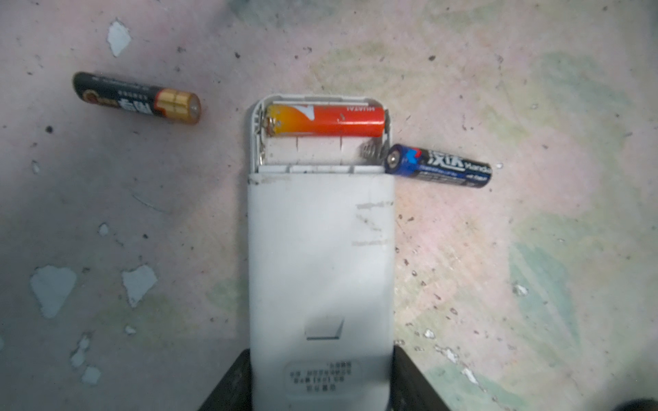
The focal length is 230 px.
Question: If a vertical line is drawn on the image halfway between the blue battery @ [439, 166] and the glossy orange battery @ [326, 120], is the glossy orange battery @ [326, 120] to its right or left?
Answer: Left

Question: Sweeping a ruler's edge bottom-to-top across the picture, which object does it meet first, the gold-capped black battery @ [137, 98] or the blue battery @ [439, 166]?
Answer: The blue battery

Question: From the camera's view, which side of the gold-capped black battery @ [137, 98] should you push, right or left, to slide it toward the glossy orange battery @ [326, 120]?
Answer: Left

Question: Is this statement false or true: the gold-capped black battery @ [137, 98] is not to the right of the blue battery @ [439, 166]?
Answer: True

